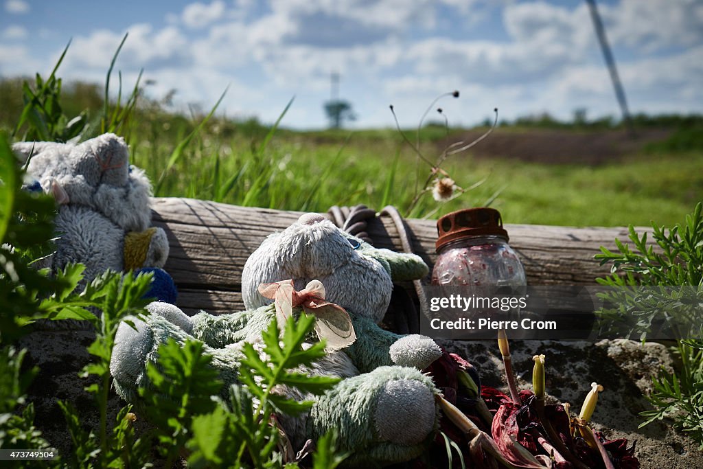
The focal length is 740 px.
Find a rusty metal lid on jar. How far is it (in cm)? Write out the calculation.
Position in the image: (469, 225)
Edges: (437, 230), (502, 220)
Apparent span = √((502 - 437)² + (230 - 220)²) = 66 px
True span ≈ 6.5 cm
Distance from the camera = focal length × true span / apparent span = 740 × 6.5 / 66 = 72.9 cm
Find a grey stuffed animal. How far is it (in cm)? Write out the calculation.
Position in the image: (97, 205)
Edges: (52, 142), (141, 267)
Apparent span = √((141 - 52)² + (267 - 142)²) = 153 px
True span ≈ 15.0 cm
Distance from the camera = focal length × true span / apparent span = 740 × 15.0 / 153 = 72.5 cm
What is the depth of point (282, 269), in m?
0.617
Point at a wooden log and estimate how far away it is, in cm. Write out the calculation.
Position in the image: (243, 233)
Edges: (173, 246), (640, 229)
Apparent span = √((640 - 173)² + (246 - 229)²) = 467 px
True span ≈ 54.4 cm
Distance from the camera = focal length × true span / apparent span = 740 × 54.4 / 467 = 86.2 cm
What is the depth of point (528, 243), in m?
0.892
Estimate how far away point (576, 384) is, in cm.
74.0
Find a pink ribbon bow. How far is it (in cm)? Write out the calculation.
Position in the image: (314, 305)
Edges: (261, 283), (355, 338)
Apparent span = √((355 - 261)² + (338 - 283)²) = 109 px
True span ≈ 8.8 cm
Distance from the camera = focal length × true span / apparent span = 740 × 8.8 / 109 = 59.7 cm
